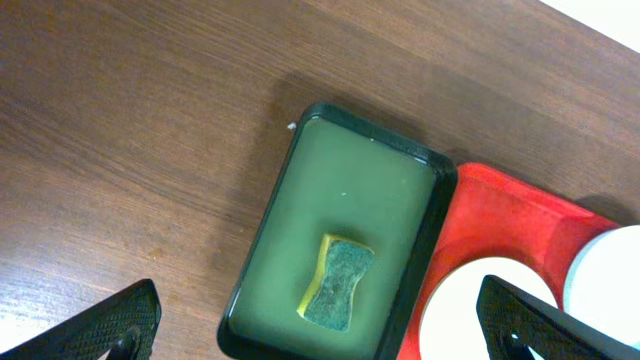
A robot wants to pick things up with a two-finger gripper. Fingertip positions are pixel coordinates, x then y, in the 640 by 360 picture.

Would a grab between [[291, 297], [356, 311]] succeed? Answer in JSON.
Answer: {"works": true}

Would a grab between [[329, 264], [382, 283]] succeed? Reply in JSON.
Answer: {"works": false, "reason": "finger_hits_object"}

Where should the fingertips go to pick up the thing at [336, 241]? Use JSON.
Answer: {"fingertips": [[305, 269], [360, 288]]}

